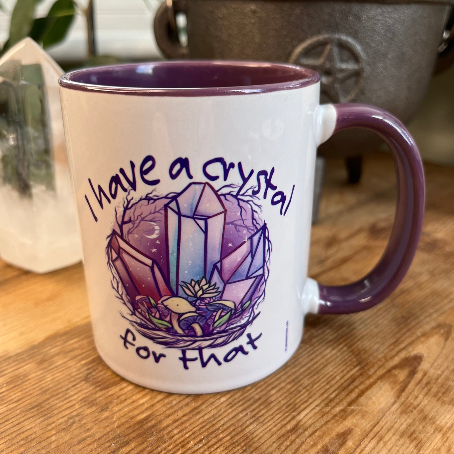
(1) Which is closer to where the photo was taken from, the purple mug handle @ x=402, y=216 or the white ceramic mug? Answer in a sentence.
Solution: That's the white ceramic mug.
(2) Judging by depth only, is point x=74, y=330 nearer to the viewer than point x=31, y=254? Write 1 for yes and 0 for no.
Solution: 1
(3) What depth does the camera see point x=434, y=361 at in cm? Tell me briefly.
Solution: Roughly 24.6 centimetres from the viewpoint.
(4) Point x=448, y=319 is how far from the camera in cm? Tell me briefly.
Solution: Maybe 27.1 centimetres.
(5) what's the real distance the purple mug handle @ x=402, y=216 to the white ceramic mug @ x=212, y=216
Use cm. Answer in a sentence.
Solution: They're about 7.5 centimetres apart.
